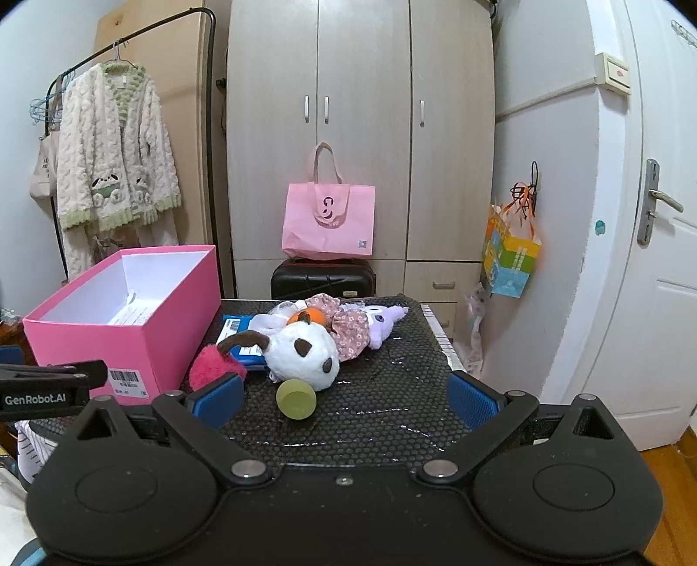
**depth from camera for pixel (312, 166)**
1113 mm

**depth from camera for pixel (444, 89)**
986 mm

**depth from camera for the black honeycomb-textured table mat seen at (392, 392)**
353 mm

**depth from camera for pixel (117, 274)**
494 mm

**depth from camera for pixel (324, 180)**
1136 mm

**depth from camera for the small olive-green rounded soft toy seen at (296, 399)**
300 mm

